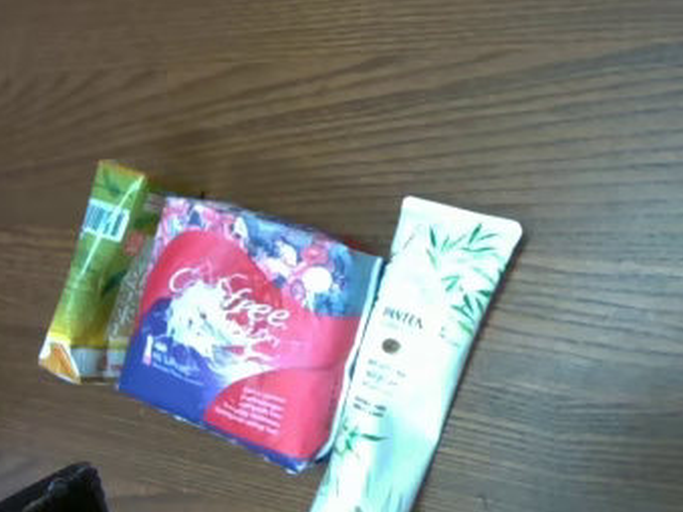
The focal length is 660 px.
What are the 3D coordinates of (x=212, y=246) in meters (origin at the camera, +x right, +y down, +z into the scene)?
(-0.069, -0.005, 0.369)

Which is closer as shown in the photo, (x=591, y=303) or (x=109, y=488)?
(x=591, y=303)

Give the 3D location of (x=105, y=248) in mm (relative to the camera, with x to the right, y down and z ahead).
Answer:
(-136, -4, 400)

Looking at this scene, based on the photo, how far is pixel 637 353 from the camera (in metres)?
0.32

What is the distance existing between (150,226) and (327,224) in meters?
0.10

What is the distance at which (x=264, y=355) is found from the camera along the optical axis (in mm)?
343

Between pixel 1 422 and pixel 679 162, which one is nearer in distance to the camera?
pixel 679 162

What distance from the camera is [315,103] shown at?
42.5cm

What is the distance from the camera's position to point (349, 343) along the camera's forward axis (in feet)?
1.14

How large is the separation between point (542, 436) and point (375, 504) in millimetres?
94

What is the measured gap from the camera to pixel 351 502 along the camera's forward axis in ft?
1.07

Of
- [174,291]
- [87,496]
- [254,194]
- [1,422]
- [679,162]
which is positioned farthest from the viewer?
[1,422]

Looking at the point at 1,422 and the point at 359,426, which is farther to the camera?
the point at 1,422

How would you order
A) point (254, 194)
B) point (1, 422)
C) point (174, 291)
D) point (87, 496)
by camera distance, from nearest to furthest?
point (87, 496) < point (174, 291) < point (254, 194) < point (1, 422)

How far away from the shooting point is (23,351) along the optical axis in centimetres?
50.5

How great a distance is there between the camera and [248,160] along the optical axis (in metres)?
0.44

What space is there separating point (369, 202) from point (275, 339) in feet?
0.35

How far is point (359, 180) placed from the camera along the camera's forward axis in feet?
1.32

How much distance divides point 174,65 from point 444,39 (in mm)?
201

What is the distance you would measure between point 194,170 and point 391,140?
14.5 cm

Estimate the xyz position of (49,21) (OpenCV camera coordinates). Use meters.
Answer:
(-0.228, -0.185, 0.543)

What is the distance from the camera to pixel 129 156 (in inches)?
19.18

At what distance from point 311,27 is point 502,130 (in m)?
0.15
